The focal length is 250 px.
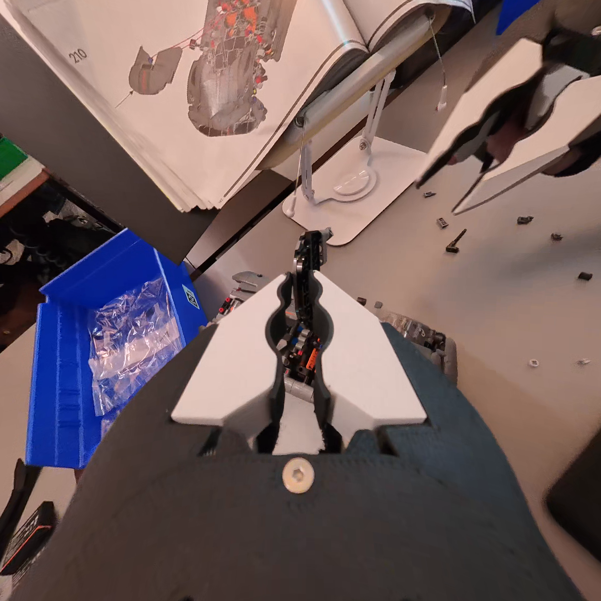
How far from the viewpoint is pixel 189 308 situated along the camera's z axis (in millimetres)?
363

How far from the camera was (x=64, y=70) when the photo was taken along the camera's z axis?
0.728ft

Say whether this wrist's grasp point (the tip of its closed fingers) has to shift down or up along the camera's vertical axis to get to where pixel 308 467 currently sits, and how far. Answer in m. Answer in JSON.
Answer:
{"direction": "down", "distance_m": 0.049}

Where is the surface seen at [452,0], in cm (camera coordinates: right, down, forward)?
(15.9, -31.6, 26.5)

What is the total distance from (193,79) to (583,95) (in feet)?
0.97

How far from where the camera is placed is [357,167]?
1.457ft

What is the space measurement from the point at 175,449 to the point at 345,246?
1.213ft

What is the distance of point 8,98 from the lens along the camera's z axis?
0.24 meters

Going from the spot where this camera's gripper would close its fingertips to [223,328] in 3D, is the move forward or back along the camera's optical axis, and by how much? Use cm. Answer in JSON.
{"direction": "back", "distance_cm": 6.0}

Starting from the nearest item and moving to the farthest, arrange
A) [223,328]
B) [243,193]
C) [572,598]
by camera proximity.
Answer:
1. [572,598]
2. [223,328]
3. [243,193]

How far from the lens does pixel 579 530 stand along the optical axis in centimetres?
19.3

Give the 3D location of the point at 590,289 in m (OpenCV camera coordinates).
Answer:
(0.310, -0.012, 0.270)

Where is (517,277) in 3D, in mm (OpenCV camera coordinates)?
(256, -27, 297)

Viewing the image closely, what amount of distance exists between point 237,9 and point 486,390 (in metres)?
0.43

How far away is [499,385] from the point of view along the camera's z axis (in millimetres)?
258

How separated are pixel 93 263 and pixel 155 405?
0.48 meters

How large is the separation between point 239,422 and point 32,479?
1.605 ft

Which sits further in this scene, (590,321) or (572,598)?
(590,321)

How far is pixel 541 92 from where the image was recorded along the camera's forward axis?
179 millimetres

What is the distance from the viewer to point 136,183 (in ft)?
0.86

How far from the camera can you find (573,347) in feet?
0.83

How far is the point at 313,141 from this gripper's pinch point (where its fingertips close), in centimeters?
50.2

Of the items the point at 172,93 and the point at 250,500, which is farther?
the point at 172,93

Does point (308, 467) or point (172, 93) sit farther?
point (172, 93)

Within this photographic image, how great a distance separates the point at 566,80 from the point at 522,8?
20.2 cm

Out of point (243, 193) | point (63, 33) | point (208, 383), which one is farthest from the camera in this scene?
point (243, 193)

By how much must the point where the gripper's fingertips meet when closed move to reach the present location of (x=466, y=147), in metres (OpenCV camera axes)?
(0.134, -0.108, 0.052)
